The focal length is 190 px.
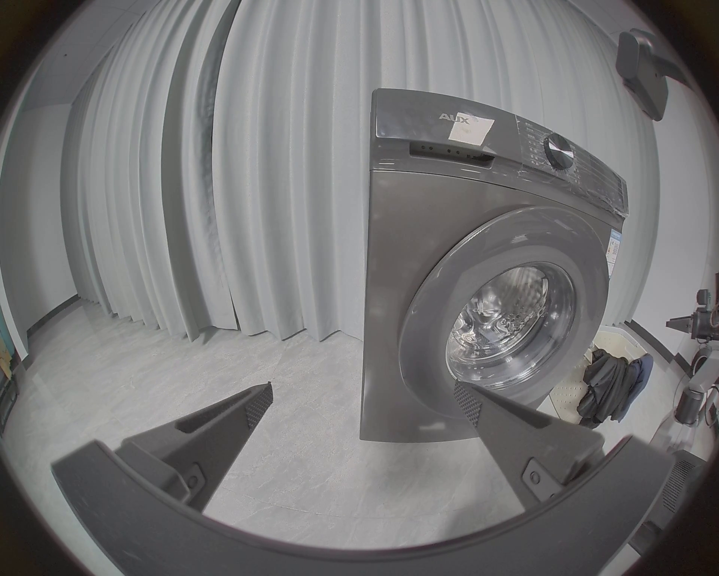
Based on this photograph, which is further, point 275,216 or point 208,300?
point 208,300

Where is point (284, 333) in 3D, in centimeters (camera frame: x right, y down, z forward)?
(-38.9, 23.6, 96.5)

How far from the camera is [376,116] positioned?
197 millimetres

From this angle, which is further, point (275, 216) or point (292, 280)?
point (292, 280)

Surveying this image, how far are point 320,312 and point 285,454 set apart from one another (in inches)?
23.79

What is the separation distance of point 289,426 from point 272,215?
808 millimetres

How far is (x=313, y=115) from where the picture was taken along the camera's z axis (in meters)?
0.585

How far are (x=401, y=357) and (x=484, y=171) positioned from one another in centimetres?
30.8

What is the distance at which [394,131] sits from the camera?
201mm

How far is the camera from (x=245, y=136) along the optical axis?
62.7 cm

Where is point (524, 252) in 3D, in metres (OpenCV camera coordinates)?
(0.243, -0.053, 0.233)

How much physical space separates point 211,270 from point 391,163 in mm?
974

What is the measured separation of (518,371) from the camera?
35.4 cm

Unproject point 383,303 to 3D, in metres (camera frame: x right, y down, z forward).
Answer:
(0.039, 0.025, 0.311)

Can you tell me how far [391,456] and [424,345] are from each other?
17.78 inches

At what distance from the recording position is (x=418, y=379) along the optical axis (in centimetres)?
33.5

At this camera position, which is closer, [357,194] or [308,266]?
[357,194]

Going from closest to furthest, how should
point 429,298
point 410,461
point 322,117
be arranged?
point 429,298 → point 410,461 → point 322,117

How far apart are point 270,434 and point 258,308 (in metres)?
0.625

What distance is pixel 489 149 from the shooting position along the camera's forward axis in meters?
0.194

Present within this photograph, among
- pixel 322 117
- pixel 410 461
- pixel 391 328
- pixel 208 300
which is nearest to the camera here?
pixel 391 328

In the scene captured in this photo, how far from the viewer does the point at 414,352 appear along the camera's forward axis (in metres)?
0.310

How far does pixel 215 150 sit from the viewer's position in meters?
0.599
